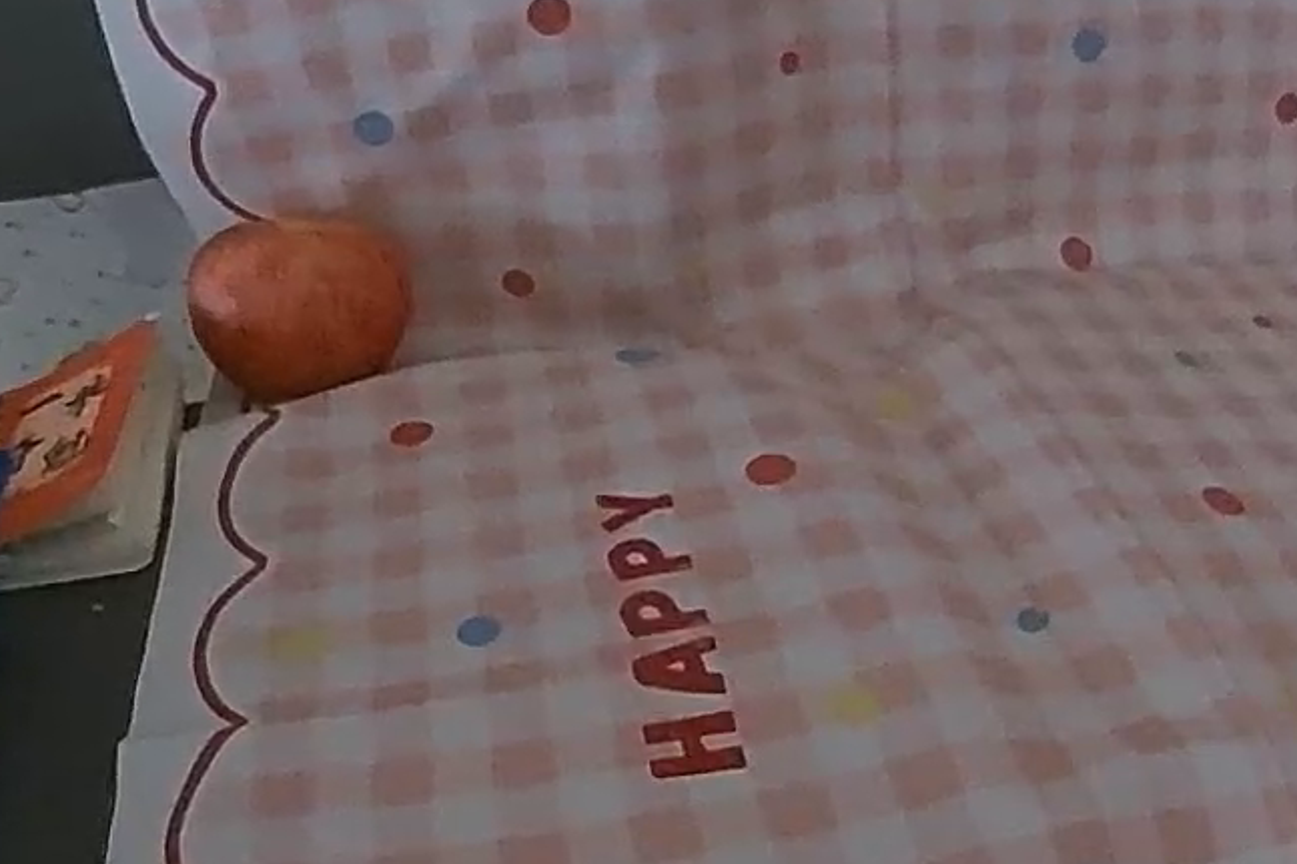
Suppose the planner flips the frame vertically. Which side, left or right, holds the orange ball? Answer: left
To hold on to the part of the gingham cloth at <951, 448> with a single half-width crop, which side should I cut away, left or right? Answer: left
